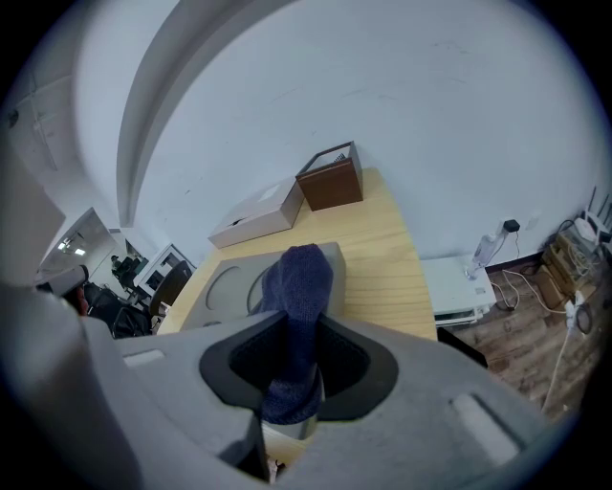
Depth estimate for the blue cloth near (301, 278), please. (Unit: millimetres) Roughly 103 millimetres.
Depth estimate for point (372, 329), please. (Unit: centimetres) Estimated at 7.2 centimetres.
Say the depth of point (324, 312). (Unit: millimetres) Approximately 97 millimetres.
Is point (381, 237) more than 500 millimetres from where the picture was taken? nope
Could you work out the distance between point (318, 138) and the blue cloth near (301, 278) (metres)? I get 0.452 metres.
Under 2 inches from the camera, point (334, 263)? nope
